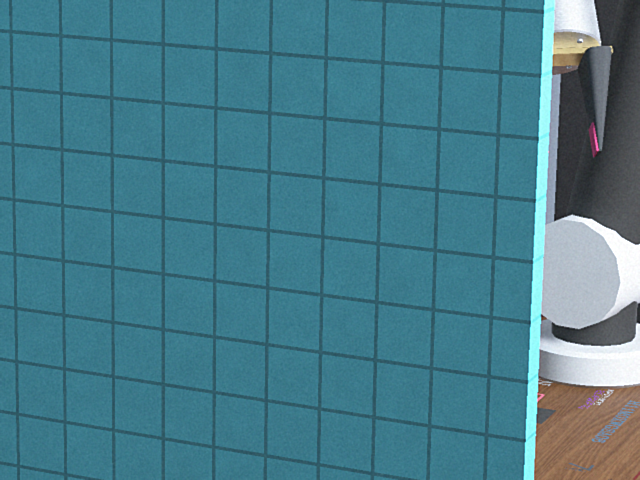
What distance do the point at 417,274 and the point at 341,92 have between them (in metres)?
0.128

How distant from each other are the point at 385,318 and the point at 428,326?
0.030 m

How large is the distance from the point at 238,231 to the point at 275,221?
29mm

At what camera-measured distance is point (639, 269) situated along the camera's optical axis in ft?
6.485

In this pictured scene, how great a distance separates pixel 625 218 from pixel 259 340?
65.5 cm

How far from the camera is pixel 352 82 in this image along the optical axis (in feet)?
4.376

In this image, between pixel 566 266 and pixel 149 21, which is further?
pixel 566 266

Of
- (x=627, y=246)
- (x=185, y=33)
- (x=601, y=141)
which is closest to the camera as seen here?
(x=185, y=33)

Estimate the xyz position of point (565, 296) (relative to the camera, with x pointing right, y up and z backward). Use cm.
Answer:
(23.5, -5.4, -197.9)

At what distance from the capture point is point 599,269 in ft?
6.408

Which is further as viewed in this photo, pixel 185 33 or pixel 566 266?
pixel 566 266

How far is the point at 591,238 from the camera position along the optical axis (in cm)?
195.2

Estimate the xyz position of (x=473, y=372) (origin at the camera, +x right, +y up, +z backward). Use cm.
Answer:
(10.0, -8.6, -134.1)

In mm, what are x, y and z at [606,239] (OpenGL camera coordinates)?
(270, 0, -1945)

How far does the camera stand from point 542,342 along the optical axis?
2.005 meters

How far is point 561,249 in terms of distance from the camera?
1972mm

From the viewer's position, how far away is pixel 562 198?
3.714 meters

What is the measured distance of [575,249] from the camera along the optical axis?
1964 millimetres

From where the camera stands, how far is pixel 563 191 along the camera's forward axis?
371.0 cm

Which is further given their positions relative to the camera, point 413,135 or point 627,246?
point 627,246

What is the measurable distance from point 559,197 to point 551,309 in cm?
174.4

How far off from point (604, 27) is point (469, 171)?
236.1 cm

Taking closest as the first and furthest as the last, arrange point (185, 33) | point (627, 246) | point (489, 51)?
point (489, 51) < point (185, 33) < point (627, 246)
